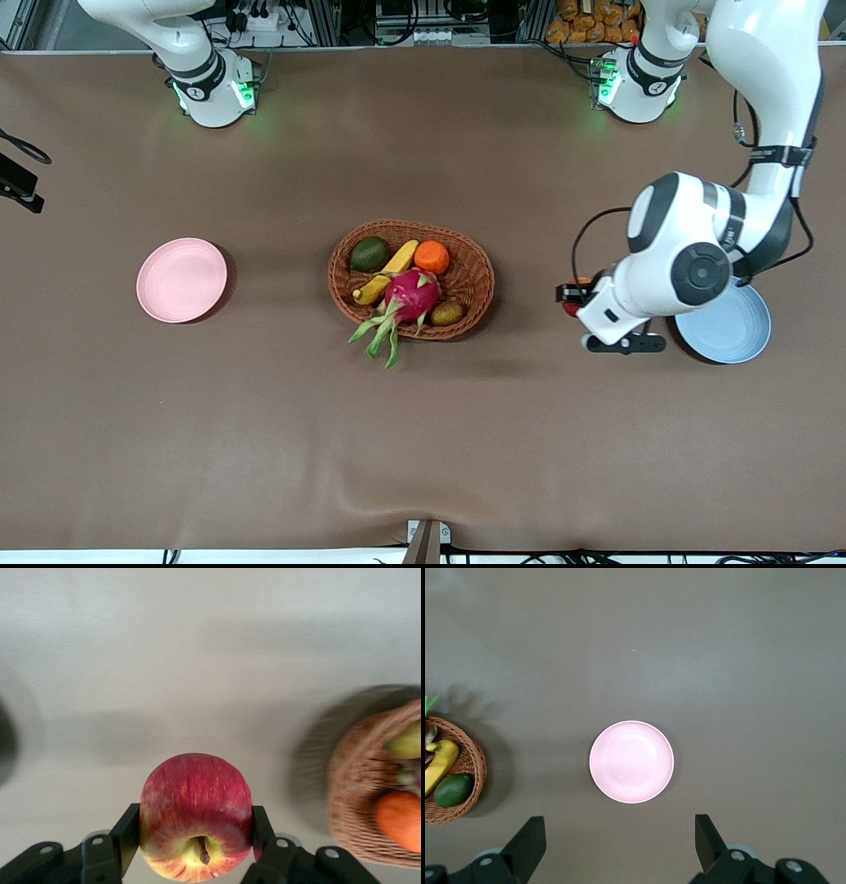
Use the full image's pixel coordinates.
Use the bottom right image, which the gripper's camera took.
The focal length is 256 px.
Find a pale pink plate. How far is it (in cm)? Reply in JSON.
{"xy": [632, 762], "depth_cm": 60.7}
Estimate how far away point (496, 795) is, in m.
0.623
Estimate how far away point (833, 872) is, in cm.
64.1
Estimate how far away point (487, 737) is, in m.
0.610
